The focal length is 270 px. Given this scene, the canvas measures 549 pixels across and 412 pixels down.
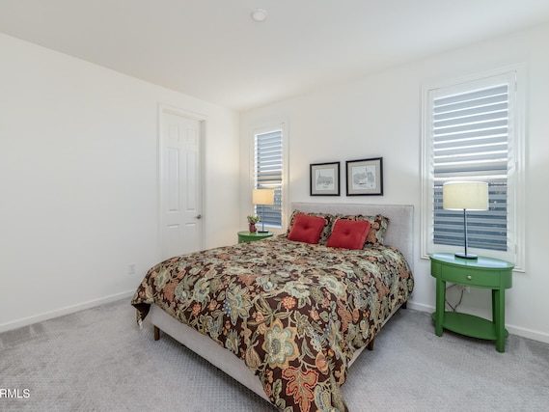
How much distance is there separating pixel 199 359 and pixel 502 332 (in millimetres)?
2327

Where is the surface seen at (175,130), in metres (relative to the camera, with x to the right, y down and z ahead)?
(-1.40, -1.06, 3.77)

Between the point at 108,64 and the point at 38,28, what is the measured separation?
26.0 inches

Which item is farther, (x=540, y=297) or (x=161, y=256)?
(x=161, y=256)

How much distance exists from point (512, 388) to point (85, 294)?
147 inches

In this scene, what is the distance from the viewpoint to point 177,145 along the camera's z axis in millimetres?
3794

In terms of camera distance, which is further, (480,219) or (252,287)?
(480,219)

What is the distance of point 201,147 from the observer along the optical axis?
13.5 ft

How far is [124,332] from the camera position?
2382 mm

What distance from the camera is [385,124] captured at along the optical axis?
10.3 feet

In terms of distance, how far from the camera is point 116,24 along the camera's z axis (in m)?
2.27

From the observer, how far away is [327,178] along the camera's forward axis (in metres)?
3.59

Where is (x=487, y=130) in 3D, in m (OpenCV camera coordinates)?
(1.97, -0.70, 2.53)

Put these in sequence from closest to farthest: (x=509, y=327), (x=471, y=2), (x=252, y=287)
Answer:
1. (x=252, y=287)
2. (x=471, y=2)
3. (x=509, y=327)

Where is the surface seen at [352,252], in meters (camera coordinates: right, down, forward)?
(0.73, 0.43, 2.55)

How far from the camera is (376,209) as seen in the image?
314 centimetres

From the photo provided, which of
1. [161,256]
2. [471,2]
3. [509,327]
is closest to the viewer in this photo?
[471,2]

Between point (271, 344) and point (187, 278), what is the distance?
2.87 ft

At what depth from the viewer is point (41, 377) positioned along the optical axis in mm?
1778

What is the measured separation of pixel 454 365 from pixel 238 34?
316cm

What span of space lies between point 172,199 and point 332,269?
2.64 m

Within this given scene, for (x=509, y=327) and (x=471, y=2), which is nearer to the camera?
(x=471, y=2)

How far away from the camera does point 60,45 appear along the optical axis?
2.57 m
